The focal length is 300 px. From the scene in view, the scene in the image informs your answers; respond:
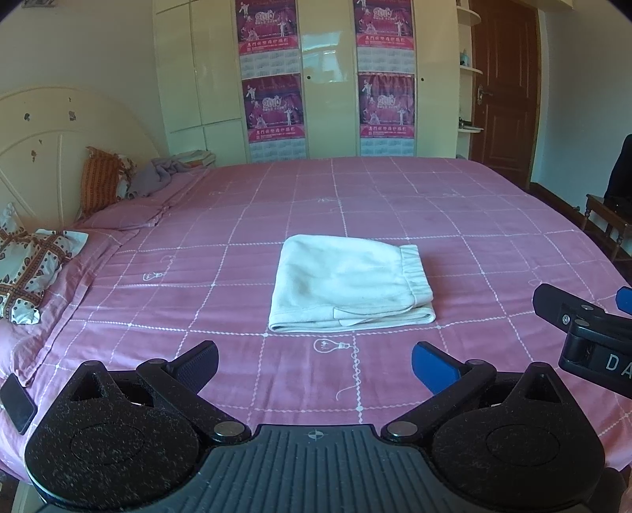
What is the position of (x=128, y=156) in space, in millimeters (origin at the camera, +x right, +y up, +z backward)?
(-995, 631, -1253)

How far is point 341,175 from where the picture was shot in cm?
119.2

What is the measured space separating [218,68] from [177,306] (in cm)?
174.7

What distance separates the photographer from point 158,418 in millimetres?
60

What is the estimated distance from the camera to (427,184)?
1.067 metres

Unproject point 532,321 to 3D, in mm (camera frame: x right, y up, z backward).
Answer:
(423, -90, -465)

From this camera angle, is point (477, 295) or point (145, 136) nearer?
point (477, 295)

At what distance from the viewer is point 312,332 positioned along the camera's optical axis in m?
0.502

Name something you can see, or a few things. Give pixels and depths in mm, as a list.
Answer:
- folded white pants [350, 287]: 545 mm
- pink bedsheet [454, 221]: 788 mm

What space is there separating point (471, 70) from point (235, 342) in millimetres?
2341

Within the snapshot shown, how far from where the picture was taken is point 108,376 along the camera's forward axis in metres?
0.076

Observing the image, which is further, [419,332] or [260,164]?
[260,164]

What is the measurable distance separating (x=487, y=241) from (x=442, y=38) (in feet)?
5.605

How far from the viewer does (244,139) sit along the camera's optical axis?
1834mm

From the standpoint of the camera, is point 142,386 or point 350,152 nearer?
point 142,386

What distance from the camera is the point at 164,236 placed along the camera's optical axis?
82.3cm

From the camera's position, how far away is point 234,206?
0.970 metres

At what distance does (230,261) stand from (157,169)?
90.8 centimetres
